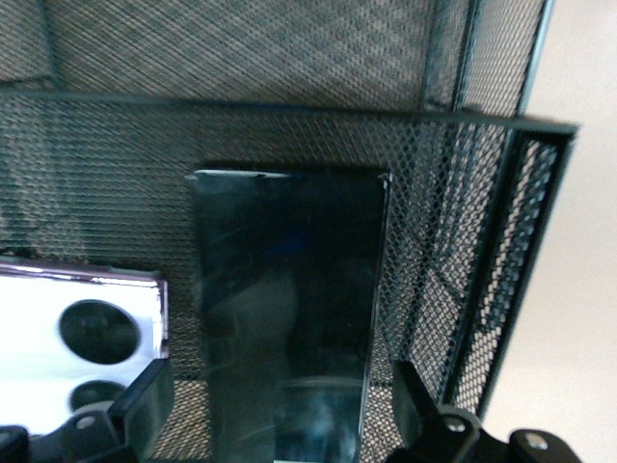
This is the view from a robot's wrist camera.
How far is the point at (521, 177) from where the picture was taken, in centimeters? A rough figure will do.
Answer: 13 centimeters.
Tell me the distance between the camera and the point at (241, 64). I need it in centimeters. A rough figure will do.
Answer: 24 centimeters.
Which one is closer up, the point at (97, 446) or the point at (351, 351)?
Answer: The point at (97, 446).
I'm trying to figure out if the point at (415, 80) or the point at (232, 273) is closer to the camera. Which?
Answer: The point at (232, 273).
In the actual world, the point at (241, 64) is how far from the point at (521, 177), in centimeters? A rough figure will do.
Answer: 18 centimeters.
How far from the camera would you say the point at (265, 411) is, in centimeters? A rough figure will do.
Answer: 17 centimeters.
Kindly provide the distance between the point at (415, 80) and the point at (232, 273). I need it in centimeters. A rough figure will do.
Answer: 18 centimeters.
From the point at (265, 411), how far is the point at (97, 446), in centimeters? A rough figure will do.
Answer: 9 centimeters.
